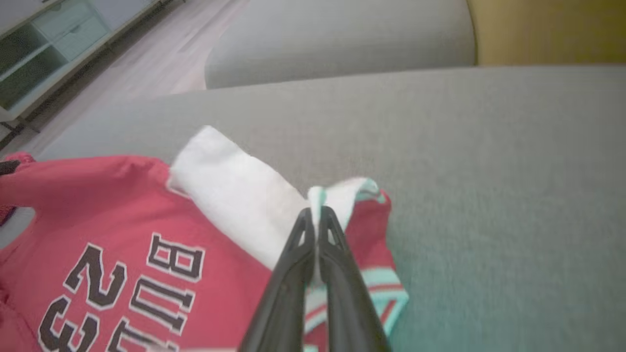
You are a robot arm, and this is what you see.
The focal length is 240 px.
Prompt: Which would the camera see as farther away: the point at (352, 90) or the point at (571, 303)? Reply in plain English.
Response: It would be the point at (352, 90).

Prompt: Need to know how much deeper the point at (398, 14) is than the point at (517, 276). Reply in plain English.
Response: Depth difference is 30.8 cm.

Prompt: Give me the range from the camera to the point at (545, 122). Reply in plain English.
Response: Close to 20.6 cm.

